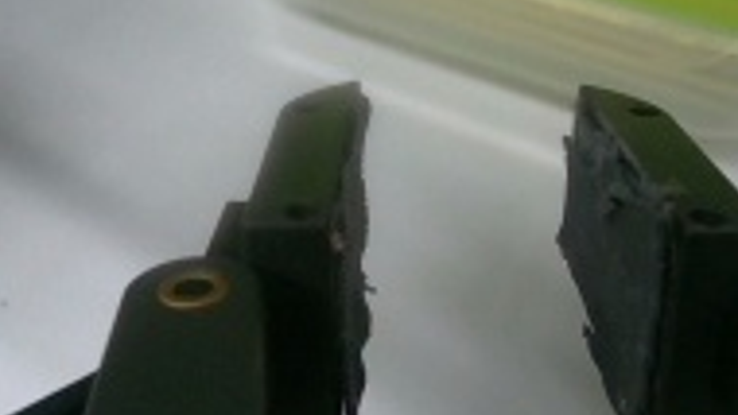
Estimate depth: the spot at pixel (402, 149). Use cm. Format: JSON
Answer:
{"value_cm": 18.2}
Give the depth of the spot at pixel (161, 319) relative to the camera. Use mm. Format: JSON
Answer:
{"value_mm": 72}
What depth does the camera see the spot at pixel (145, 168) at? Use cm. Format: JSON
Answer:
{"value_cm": 19.8}
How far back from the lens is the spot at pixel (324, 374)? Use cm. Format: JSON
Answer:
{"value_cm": 8.3}
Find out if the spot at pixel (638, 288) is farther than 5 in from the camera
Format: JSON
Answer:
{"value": false}
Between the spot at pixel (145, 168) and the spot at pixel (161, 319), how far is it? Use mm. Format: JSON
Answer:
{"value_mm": 132}
